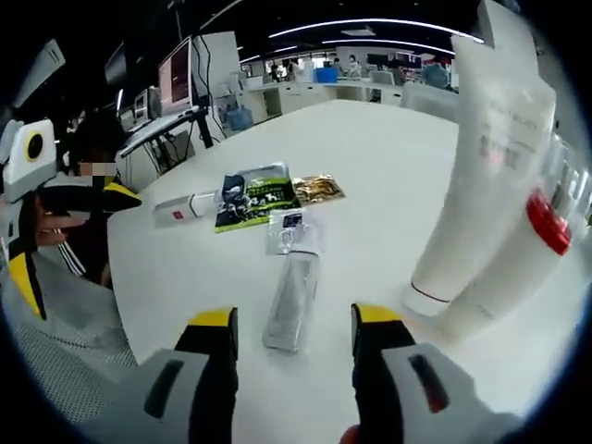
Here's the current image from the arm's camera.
[request] When you look at this photo, can you tell me which of the two, the surface at 279,107 or the flat tube at 190,208, is positioned farther away from the camera that took it?
[reply] surface at 279,107
[request] What's the length of the vector from the flat tube at 190,208 to the sachets at 264,196 (millimeters)? A rough figure will do. Number only.
[reply] 110
[request] Depth to the sachets at 264,196, please. Measure in millimeters. A rough figure will do. Number only.
[reply] 275
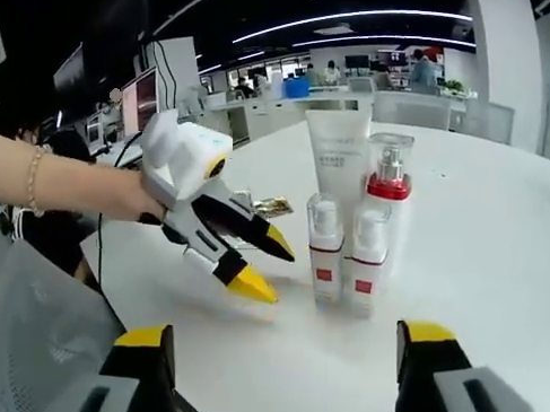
[request] When you look at this photo, can you tell me which of the two, the red-collared pump bottle at 387,193 or the surface at 155,95, is positioned farther away from the camera that took it?
[reply] surface at 155,95
[request] What's the length of the vector from the surface at 191,110 to the red-collared pump bottle at 387,193 (millimeters)? A rough figure will do. Number only.
[reply] 4174
[request] Depth to the surface at 298,246, please. Measure in millimeters. A rough figure will do. Number only.
[reply] 334
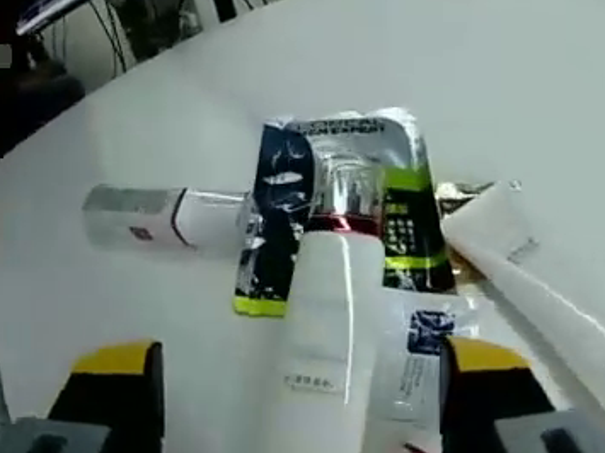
[request] When you look at this photo, can you tell me which of the two, the long white tube at 556,307 or the silvery pouch at 406,147, is positioned farther away from the camera that took it?
[reply] silvery pouch
[request] What's the length of the vector from the white table at 576,103 to the long white tube at 556,307 (millimeters)? A rough figure will do. Number only.
[reply] 214
[request] Depth to the white table at 576,103, please. Measure in millimeters. A rough figure will do. Number only.
[reply] 242
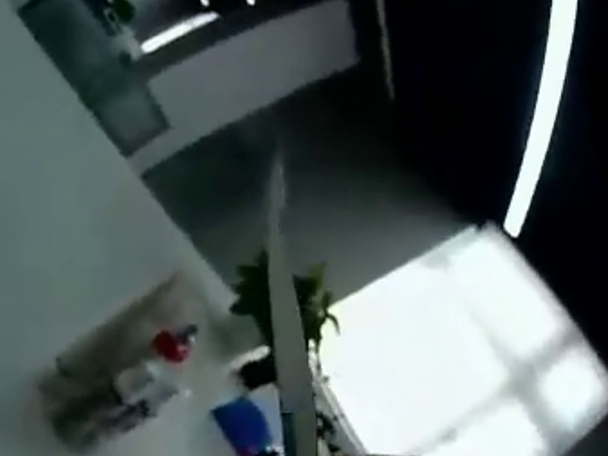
[request] When you look at this photo, can you tell me which of the two, the surface at 202,9 or the surface at 275,58, is positioned farther away from the camera that took it?
[reply] surface at 202,9
[request] What's the length of the vector from the surface at 251,246 to the surface at 515,220 (millimeters)? A rough figure will do. Number only.
[reply] 1968
[request] Depth to the surface at 444,384, please. Measure in millimeters. A rough figure will do. Number only.
[reply] 2158
